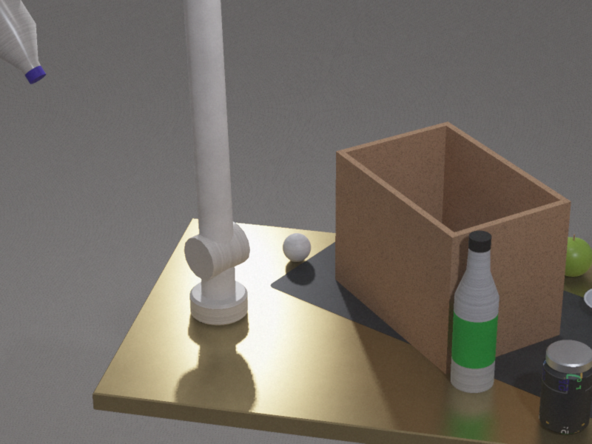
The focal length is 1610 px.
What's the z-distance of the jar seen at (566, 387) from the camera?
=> 2.08 m
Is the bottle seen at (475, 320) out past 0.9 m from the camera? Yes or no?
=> Yes
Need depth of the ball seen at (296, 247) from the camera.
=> 2.49 m
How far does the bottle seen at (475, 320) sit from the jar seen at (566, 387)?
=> 0.15 m
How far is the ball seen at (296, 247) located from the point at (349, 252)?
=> 0.12 m
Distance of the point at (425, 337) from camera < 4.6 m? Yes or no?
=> Yes
